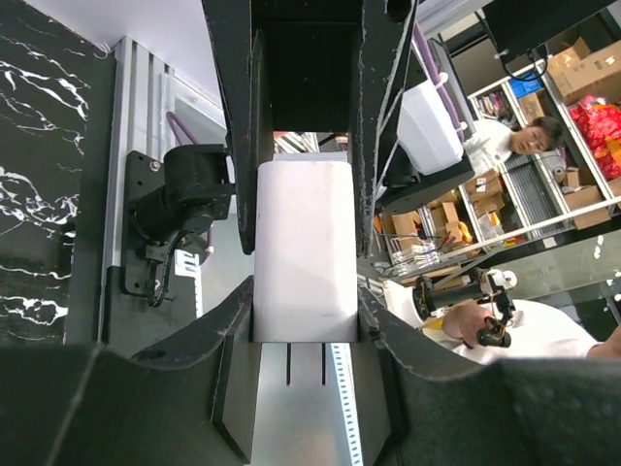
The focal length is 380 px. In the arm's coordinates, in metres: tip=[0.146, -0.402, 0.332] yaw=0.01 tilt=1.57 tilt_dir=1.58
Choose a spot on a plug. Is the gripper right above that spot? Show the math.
Plug: at (303, 243)
Spot straight below the gripper: left of the picture
Error right in the picture ≈ -0.031 m, ignoring height (the point only appears right of the landing spot because of the viewpoint)
Error up in the picture ≈ -0.010 m
Picture right, in the arm's axes = (cos(yaw), sin(yaw)) = (cos(0.01), sin(0.01)) = (1.000, 0.010)
Picture up, in the arm's axes = (-sin(yaw), cos(yaw)) = (-0.010, 1.000)
Move = error right * picture right + error up * picture up = -0.031 * (1.000, 0.010) + (-0.010) * (-0.010, 1.000) = (-0.031, -0.010) m
Target = tip + move = (0.146, -0.402) + (-0.031, -0.010) = (0.115, -0.412) m
Distance to move = sqrt((-0.031)^2 + (-0.010)^2) = 0.033 m
Lined up (within 0.02 m)? 0.033 >= 0.02, so no
